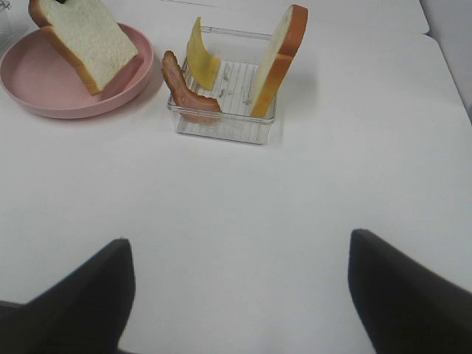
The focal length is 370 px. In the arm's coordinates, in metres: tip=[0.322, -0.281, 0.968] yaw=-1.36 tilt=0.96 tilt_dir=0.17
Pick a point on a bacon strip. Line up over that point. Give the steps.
Bacon strip: at (184, 97)
Where the gripper would land: below the image
Error right in the image ≈ -0.045 m
Error up in the image ≈ 0.286 m
Image right, in the arm's axes = (cos(yaw), sin(yaw)) = (cos(-1.36), sin(-1.36)) = (0.209, -0.978)
Image up, in the arm's axes = (-sin(yaw), cos(yaw)) = (0.978, 0.209)
Move = error right * image right + error up * image up = -0.045 * (0.209, -0.978) + 0.286 * (0.978, 0.209) = (0.270, 0.104) m
Target = tip + move = (0.322, -0.281) + (0.270, 0.104) = (0.592, -0.177) m
Distance to move = sqrt(0.270^2 + 0.104^2) = 0.289 m
Lined up before the move (within 0.02 m)? 0.289 >= 0.02, so no
